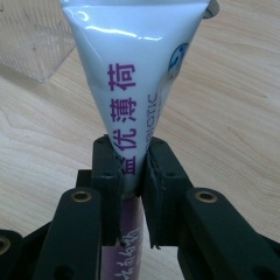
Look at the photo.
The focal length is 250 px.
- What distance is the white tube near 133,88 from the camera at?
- roughly 7.0 cm
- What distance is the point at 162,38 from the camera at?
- roughly 6.5 cm
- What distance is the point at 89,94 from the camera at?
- roughly 26.3 cm
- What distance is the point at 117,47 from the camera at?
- roughly 6.4 cm
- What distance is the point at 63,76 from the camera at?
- roughly 26.8 cm
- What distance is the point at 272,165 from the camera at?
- roughly 26.1 cm
